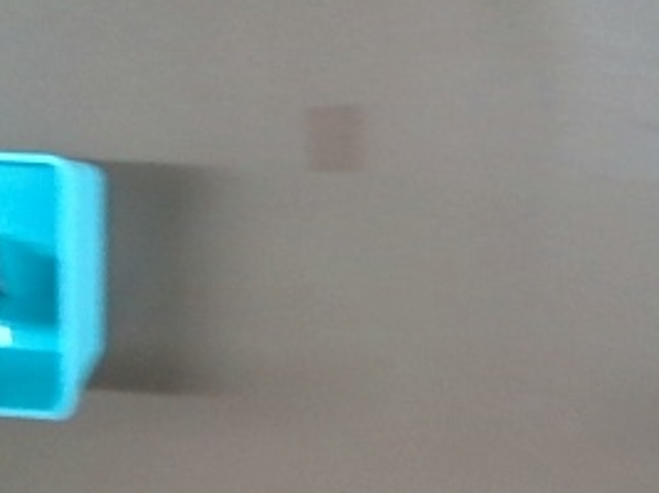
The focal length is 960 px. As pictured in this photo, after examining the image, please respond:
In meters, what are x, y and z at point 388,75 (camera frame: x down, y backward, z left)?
(-0.077, -0.440, -0.027)

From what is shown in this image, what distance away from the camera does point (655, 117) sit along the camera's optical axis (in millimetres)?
438

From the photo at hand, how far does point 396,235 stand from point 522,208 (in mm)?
60

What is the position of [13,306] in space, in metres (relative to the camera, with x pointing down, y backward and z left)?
(0.029, -0.460, 0.152)

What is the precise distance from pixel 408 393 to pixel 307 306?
65 mm

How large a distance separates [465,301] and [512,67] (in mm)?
110

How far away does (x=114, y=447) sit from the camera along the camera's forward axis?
0.470 meters

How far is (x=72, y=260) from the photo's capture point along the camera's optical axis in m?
0.398

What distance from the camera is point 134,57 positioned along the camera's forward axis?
1.454 feet

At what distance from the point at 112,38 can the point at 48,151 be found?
61 mm

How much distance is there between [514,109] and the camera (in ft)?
1.442

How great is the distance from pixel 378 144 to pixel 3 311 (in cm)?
19.7

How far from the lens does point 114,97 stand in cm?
44.6

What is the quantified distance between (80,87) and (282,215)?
11.0cm

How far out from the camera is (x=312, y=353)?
460mm

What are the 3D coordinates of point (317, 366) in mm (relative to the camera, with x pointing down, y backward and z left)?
(58, -461, 6)

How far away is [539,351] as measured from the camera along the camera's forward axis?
45.5 centimetres

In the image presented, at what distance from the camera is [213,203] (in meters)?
0.451
